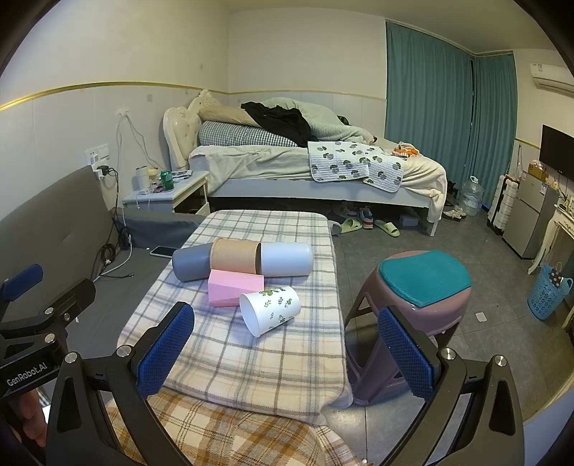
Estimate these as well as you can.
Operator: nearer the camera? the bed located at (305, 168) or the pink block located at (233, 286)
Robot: pink block
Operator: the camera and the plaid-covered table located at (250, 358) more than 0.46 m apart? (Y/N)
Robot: N
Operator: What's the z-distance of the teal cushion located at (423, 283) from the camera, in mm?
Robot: 490
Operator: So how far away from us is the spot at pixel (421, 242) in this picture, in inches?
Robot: 60.0
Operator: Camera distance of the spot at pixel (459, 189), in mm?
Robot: 2464
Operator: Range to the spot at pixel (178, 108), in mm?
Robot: 1323
